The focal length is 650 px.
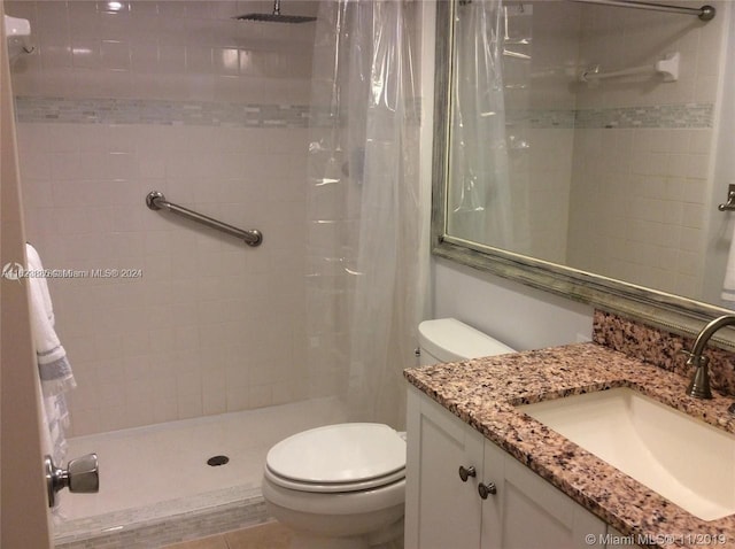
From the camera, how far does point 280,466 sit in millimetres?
1810

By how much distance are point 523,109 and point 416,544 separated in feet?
4.49

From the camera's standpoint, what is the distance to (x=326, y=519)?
1755 mm

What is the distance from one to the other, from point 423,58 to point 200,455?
5.76ft

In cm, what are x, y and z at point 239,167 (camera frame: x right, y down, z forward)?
(-55, -46, 279)

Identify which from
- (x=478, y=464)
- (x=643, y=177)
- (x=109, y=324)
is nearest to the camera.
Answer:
(x=478, y=464)

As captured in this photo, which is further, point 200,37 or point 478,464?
point 200,37

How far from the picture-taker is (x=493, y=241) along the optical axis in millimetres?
2102

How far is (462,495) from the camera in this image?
131cm

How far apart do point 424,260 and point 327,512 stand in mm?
939

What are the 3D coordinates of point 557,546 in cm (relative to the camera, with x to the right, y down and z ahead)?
(31, 44, 105)

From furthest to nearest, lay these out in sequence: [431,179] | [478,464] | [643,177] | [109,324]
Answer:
[109,324], [431,179], [643,177], [478,464]

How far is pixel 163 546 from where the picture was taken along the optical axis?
84.2 inches

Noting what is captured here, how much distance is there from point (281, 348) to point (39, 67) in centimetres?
151

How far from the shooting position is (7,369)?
2.24ft

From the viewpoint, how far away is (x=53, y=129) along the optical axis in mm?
2490

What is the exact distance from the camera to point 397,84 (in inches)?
83.4

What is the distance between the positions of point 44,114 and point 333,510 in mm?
1831

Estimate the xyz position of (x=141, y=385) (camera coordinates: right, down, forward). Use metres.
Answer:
(-0.97, 0.48, 2.81)

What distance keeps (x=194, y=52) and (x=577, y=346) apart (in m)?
1.94

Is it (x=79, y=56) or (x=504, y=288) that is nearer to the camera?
(x=504, y=288)

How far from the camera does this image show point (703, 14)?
61.7 inches

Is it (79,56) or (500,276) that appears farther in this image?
(79,56)
